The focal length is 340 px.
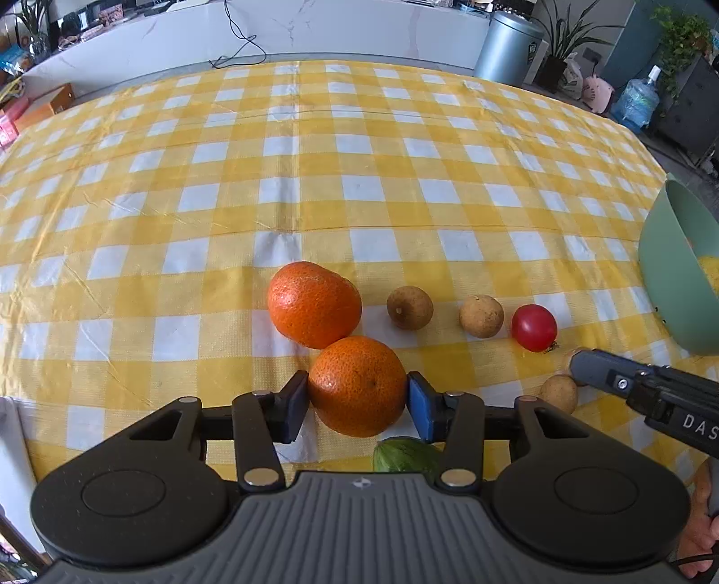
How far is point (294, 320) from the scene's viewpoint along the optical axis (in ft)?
0.508

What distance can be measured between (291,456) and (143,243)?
0.573 ft

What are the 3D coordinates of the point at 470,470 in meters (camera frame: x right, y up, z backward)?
(0.023, -0.036, -0.062)

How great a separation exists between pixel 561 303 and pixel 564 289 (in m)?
0.015

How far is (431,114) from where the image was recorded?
0.318m

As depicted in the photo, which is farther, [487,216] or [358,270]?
[487,216]

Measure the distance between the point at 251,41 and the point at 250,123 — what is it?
4.450ft

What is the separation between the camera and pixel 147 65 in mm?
1039

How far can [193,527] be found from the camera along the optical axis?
0.042 m

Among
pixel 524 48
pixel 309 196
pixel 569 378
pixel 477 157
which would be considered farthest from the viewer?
pixel 524 48

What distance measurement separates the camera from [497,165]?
0.289 m

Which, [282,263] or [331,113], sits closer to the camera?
[282,263]

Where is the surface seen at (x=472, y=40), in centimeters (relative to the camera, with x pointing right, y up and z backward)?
(55.6, 129.0, -123.1)

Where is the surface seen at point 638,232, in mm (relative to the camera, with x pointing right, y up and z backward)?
(326, 79, -288)

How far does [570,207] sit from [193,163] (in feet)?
1.155

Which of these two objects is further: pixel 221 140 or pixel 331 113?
pixel 331 113

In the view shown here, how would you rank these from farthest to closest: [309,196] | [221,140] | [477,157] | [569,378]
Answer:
[477,157] > [221,140] > [309,196] > [569,378]

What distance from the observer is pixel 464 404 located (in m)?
0.099

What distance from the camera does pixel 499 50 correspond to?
1.114 metres

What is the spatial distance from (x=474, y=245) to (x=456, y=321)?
0.216 feet

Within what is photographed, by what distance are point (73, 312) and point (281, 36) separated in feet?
5.039

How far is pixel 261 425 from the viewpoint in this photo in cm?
8.4

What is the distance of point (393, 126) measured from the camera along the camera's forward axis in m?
0.294
